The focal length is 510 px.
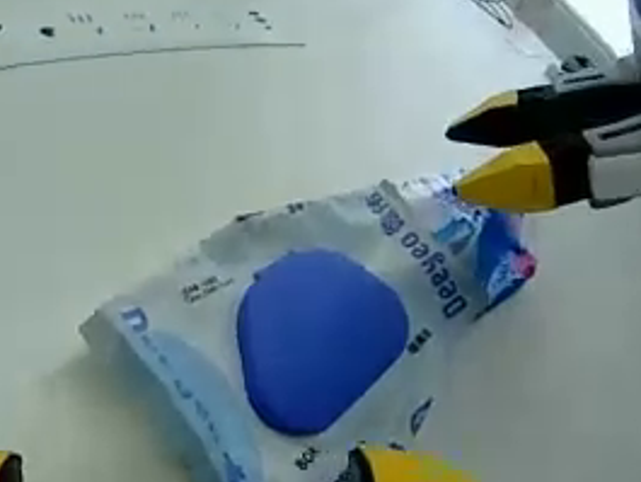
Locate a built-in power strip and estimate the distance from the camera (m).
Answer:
(119, 32), 0.292 m

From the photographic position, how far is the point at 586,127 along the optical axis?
0.249 meters

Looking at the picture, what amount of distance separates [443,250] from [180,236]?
6.36 inches

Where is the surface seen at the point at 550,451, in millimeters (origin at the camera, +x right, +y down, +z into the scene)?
(169, 142, 309)

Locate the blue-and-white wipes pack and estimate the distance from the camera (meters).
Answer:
[313,347], 0.223 meters

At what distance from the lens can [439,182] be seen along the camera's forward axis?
0.403 m

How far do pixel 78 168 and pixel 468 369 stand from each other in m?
0.248

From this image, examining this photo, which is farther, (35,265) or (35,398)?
(35,265)

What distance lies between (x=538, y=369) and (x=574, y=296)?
0.152 metres

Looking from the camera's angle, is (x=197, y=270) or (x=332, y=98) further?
(x=332, y=98)

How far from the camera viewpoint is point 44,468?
0.139 m

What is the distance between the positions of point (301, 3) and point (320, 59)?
10.6 cm

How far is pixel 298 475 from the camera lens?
18.4 cm

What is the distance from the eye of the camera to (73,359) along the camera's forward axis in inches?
6.55

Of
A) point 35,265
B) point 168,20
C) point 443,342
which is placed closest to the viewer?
point 35,265

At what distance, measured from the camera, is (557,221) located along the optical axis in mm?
549

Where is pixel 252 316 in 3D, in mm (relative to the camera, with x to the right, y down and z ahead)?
(-28, 32, 213)

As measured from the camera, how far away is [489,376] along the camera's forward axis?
1.013ft

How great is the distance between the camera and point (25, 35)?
242 mm
